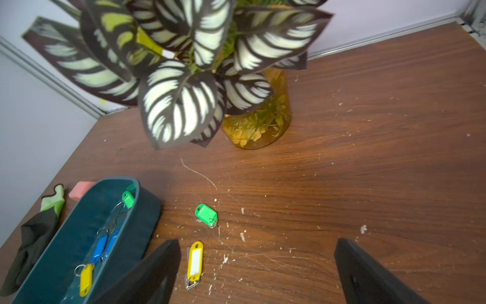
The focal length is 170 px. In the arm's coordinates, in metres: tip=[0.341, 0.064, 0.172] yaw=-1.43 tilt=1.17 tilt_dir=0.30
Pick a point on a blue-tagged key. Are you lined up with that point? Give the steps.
Blue-tagged key: at (102, 243)
Going straight down, the gripper lands at: (296, 278)
Error right in the picture ≈ -0.377 m
Error up in the picture ≈ 0.060 m
Picture right, in the arm's axes = (cos(yaw), sin(yaw)) = (cos(-1.43), sin(-1.43)) = (0.140, -0.990)
Picture up, in the arm's axes = (-sin(yaw), cos(yaw)) = (0.990, 0.140)
Move = error right · picture right + error up · picture up = -0.377 · (0.140, -0.990) + 0.060 · (0.990, 0.140) = (0.007, 0.382) m
New position = tip + move = (0.341, 0.064) + (0.007, 0.382) = (0.348, 0.446) m
Length of the move = √(0.007² + 0.382²) = 0.382 m
Lined up (within 0.02 m)? 0.382 ≥ 0.02, so no
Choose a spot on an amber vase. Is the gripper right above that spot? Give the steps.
Amber vase: at (254, 129)
Going straight down, the gripper lands at: (296, 278)
Error right in the picture ≈ -0.034 m
Error up in the picture ≈ 0.199 m
Picture right, in the arm's axes = (cos(yaw), sin(yaw)) = (cos(-1.43), sin(-1.43)) = (0.140, -0.990)
Picture up, in the arm's axes = (-sin(yaw), cos(yaw)) = (0.990, 0.140)
Move = error right · picture right + error up · picture up = -0.034 · (0.140, -0.990) + 0.199 · (0.990, 0.140) = (0.192, 0.062) m
New position = tip + move = (0.341, 0.064) + (0.192, 0.062) = (0.533, 0.126) m
Length of the move = √(0.192² + 0.062²) = 0.202 m
Lined up (within 0.02 m)? 0.202 ≥ 0.02, so no
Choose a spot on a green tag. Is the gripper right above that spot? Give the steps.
Green tag: at (206, 214)
Going straight down, the gripper lands at: (296, 278)
Error right in the picture ≈ -0.140 m
Error up in the picture ≈ 0.087 m
Picture right, in the arm's axes = (cos(yaw), sin(yaw)) = (cos(-1.43), sin(-1.43)) = (0.140, -0.990)
Picture up, in the arm's axes = (-sin(yaw), cos(yaw)) = (0.990, 0.140)
Move = error right · picture right + error up · picture up = -0.140 · (0.140, -0.990) + 0.087 · (0.990, 0.140) = (0.067, 0.151) m
New position = tip + move = (0.341, 0.064) + (0.067, 0.151) = (0.408, 0.215) m
Length of the move = √(0.067² + 0.151²) = 0.165 m
Lined up (within 0.02 m)? 0.165 ≥ 0.02, so no
